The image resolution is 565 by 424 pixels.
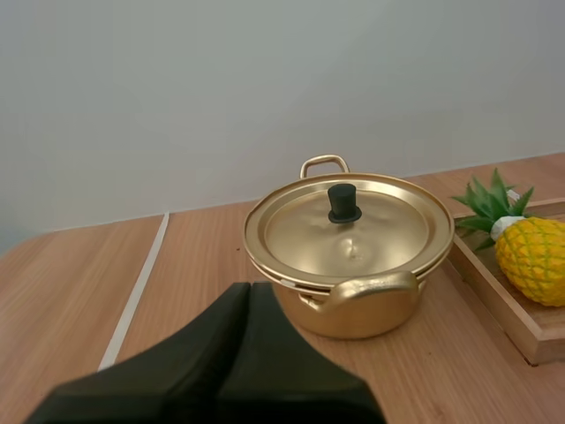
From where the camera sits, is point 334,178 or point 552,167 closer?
point 334,178

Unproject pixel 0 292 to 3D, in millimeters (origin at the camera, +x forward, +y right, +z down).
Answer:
(379, -321, 91)

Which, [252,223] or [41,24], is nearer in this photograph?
[252,223]

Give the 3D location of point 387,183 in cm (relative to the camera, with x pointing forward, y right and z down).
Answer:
(33.0, 9.4, -2.7)

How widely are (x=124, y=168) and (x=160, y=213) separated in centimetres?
7.9

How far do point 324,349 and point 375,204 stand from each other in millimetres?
128

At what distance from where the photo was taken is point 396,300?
0.234 metres

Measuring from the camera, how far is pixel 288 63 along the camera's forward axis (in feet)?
1.330

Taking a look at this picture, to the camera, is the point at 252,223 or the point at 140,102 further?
the point at 140,102

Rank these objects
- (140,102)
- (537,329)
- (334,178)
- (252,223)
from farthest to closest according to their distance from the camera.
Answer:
(140,102)
(334,178)
(252,223)
(537,329)

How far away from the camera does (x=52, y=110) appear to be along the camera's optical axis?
1.340 ft

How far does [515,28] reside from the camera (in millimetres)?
408

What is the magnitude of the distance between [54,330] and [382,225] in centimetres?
31.3

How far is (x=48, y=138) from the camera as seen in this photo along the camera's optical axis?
42.5 cm

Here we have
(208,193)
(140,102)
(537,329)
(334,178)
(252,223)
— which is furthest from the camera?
(208,193)

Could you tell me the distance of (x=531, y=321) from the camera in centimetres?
23.4

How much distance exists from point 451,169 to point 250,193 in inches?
11.54

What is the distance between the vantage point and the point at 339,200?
10.57 inches

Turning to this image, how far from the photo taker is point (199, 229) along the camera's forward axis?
0.446 m

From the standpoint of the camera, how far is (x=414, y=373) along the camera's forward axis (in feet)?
0.781

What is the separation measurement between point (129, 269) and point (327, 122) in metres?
0.301

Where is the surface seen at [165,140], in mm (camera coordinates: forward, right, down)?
(440, -158, -91)

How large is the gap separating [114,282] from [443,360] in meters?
0.328
